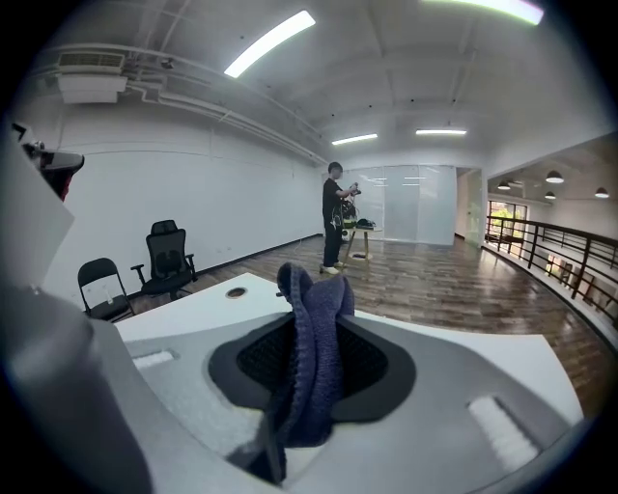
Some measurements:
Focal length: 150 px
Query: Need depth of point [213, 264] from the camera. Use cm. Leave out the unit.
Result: 222.8
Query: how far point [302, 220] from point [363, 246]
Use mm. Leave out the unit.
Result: 1876
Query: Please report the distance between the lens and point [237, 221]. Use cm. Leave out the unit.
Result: 254.4
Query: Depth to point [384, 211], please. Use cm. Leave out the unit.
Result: 381.8
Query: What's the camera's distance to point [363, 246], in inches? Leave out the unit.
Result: 137.8
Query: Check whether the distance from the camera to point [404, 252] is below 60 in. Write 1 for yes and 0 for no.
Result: 0
